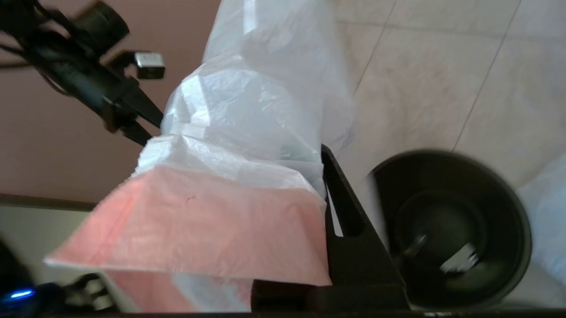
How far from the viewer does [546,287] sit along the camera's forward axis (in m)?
0.543

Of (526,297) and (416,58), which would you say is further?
(416,58)

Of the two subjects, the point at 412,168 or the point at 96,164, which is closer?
the point at 412,168

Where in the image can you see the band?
(189, 221)

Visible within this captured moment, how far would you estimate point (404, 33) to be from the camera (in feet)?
2.566

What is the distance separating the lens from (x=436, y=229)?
0.655 meters

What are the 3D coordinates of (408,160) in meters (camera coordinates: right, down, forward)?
(0.222, 0.001, 0.504)

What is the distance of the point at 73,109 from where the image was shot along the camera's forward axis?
0.613 meters

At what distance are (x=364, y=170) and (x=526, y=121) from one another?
1.199ft

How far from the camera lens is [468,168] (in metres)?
0.463

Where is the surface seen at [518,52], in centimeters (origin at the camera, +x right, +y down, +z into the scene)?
(53.0, -24.3, 63.2)

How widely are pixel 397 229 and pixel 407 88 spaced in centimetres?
36.6

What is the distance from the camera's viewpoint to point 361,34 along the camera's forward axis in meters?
0.854

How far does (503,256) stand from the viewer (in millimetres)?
475

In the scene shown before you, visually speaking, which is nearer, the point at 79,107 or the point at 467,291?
the point at 467,291

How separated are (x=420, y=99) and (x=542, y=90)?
23.8 centimetres

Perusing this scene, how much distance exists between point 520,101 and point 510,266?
38.9cm

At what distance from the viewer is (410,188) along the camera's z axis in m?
0.650
